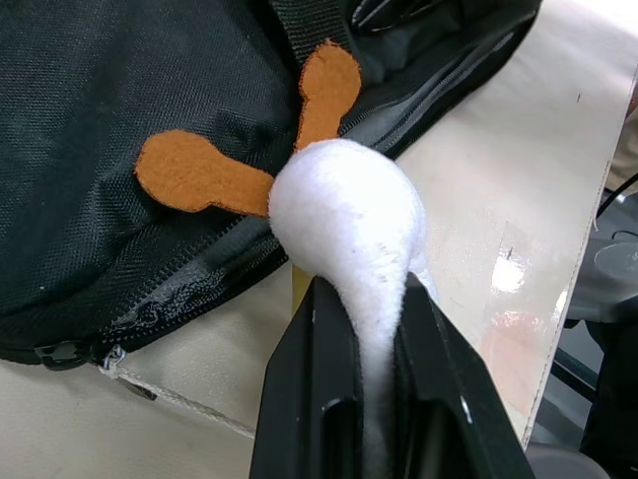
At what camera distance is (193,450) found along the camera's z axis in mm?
107

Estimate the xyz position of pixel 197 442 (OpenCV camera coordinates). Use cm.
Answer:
(-3.3, 5.5, 10.8)

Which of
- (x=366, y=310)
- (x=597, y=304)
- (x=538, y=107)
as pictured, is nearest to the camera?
(x=366, y=310)

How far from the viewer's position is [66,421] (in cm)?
10.4

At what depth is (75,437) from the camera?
103 mm

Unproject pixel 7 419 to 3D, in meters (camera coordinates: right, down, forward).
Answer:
(-0.080, 0.046, 0.102)

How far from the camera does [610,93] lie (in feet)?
0.853

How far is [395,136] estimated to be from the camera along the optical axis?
17.1cm

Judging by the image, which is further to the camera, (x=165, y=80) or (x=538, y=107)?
(x=538, y=107)

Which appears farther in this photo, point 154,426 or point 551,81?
point 551,81

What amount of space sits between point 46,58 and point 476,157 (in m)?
0.175

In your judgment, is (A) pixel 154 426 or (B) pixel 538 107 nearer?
(A) pixel 154 426

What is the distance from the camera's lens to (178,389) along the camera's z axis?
0.113m

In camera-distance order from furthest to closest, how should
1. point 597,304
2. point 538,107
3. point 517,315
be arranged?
point 597,304 → point 538,107 → point 517,315

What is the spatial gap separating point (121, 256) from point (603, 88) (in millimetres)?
307

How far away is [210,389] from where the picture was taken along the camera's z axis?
11.5 cm

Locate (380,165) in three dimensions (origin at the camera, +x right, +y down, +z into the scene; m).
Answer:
(0.012, -0.015, 0.079)

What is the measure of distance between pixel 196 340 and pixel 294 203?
6.5cm

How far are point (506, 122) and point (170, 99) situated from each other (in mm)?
182

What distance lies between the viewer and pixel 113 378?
0.362 ft

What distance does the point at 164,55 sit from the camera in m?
0.111

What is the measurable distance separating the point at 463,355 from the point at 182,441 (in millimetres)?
83

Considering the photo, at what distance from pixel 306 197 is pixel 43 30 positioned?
8.5 centimetres
